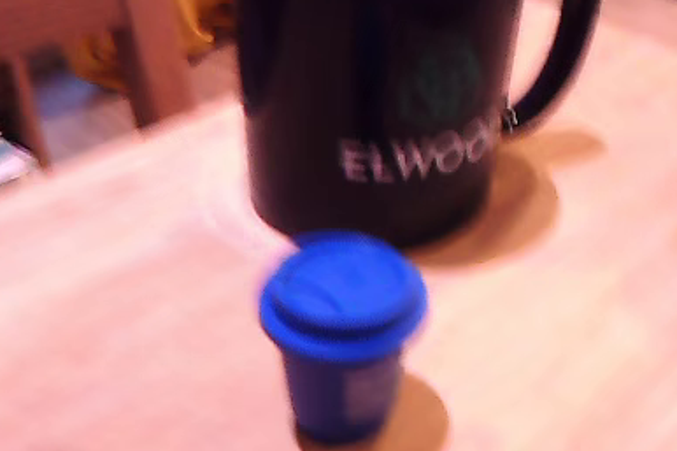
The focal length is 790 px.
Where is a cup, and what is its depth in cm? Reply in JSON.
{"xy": [342, 304], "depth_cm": 15.9}
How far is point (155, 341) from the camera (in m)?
0.21
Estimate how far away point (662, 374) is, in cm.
20.6
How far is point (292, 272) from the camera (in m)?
0.17
